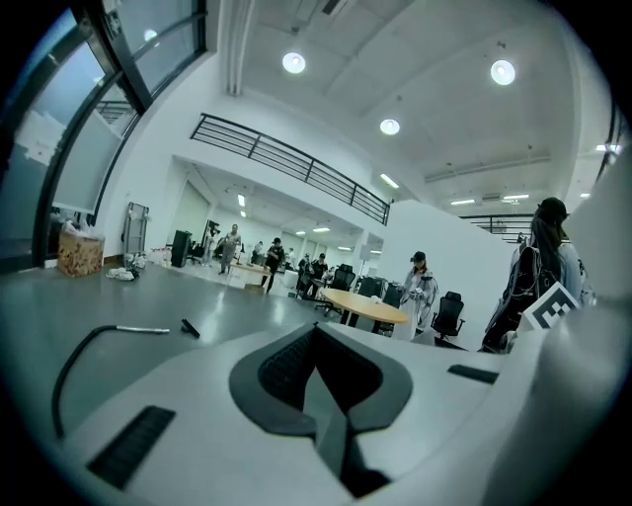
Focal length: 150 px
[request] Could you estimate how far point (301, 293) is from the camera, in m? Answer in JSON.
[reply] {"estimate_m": 4.301}
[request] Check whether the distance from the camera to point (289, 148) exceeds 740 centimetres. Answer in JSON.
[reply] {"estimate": false}
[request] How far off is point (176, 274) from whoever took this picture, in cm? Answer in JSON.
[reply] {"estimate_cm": 226.6}
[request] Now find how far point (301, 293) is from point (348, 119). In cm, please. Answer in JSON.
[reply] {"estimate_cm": 540.5}
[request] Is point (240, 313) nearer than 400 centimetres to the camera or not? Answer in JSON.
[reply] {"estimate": true}
